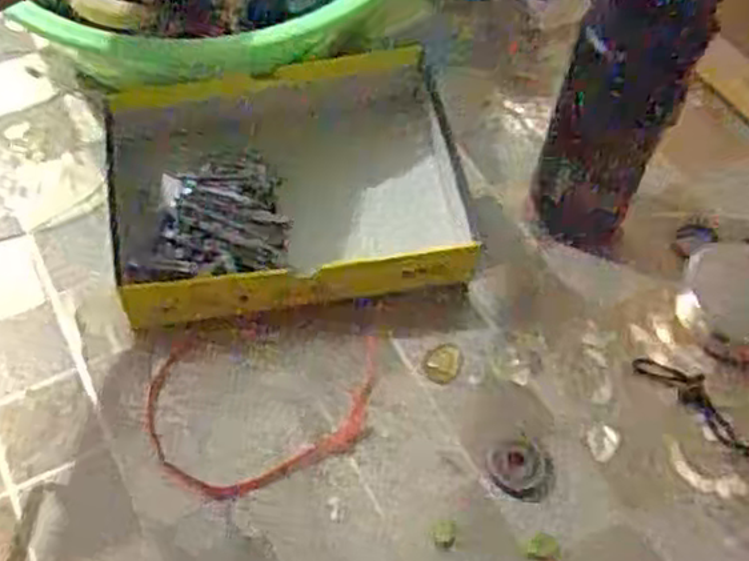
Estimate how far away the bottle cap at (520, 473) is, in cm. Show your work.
Edge pixels: (487, 470), (553, 470)
Real size ≈ 3.8 cm
Apparent size = 553 - 487 = 66 px
Focal length ≈ 920 px
Distance from the camera = focal length × real size / apparent size = 920 × 3.8 / 66 = 53.0 cm
